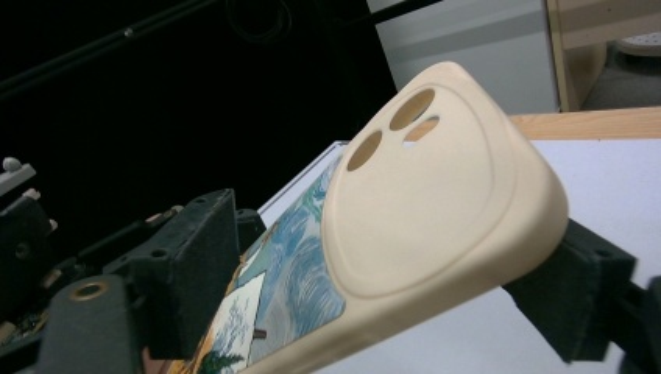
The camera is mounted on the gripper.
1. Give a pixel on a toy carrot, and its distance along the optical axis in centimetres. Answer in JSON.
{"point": null, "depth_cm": null}
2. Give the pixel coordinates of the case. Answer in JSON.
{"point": [435, 203]}
